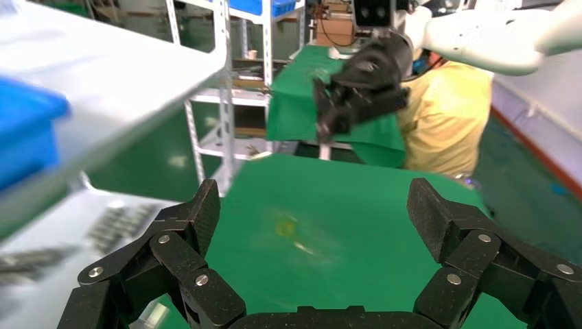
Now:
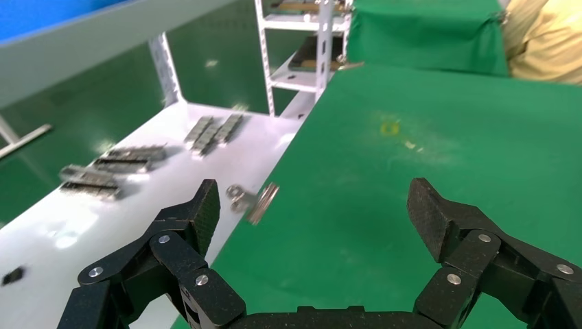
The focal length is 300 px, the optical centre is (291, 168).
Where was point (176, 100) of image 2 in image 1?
[81, 186]
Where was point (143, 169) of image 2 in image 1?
[26, 279]
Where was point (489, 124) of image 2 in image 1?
[371, 218]
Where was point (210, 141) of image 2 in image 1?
[114, 238]
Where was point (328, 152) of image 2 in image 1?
[223, 260]
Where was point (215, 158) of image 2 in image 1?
hidden
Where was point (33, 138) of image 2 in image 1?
out of view
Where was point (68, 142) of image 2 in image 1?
out of view
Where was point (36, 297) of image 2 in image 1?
out of view
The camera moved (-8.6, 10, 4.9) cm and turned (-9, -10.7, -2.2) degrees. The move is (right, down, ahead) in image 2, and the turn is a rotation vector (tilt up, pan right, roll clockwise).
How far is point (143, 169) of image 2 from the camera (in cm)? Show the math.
Match in image 1: (26, 279)
Lens distortion: small
Without the rotation = (26, 279) rotated by (9, 10.7, 2.2) degrees = (117, 210)
Shift in y = 210 - 169 = 41 px
Pixels from centre = 210 - 168 = 42 px
Depth = (focal length × move down - pixels from centre × move ahead) / shift = (300 × 10 - 42 × 4.9) / 41 = (3000 - 205.8) / 41 = 2794.2 / 41 = 68.2 cm
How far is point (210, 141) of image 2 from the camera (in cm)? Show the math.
Match in image 1: (114, 238)
Lens distortion: small
Without the rotation = (114, 238) rotated by (9, 10.7, 2.2) degrees = (184, 181)
Shift in y = 181 - 141 = 40 px
Pixels from centre = 181 - 168 = 13 px
Depth = (focal length × move down - pixels from centre × move ahead) / shift = (300 × 10 - 13 × 4.9) / 40 = (3000 - 63.7) / 40 = 2936.3 / 40 = 73.4 cm
